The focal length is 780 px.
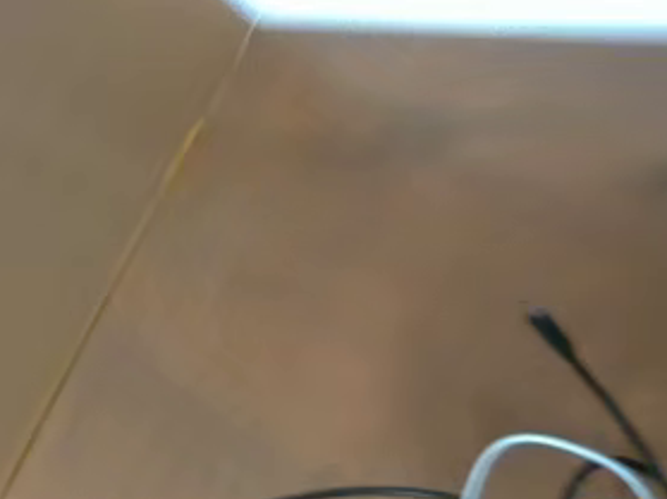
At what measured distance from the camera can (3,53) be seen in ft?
2.33

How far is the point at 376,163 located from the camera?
619 millimetres

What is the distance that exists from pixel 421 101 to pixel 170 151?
31.1cm

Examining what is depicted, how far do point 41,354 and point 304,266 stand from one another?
325 millimetres

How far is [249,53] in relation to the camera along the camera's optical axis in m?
0.83

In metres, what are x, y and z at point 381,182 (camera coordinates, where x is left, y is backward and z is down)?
(-0.039, -0.607, -0.051)

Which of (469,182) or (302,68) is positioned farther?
(302,68)

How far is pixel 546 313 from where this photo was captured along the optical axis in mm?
454

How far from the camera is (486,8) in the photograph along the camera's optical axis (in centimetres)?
56.4

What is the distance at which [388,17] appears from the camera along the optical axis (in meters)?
0.66

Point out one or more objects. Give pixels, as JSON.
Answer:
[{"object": "black cable", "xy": [594, 390]}]

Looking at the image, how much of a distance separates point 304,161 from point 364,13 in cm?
13.7

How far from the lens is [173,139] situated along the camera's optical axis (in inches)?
32.10

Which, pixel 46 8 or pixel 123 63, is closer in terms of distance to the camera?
pixel 46 8

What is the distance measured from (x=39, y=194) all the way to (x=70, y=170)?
0.04m

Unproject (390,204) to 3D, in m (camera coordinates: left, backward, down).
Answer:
(-0.045, -0.588, -0.033)

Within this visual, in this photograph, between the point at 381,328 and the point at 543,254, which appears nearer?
the point at 543,254

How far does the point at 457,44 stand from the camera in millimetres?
613
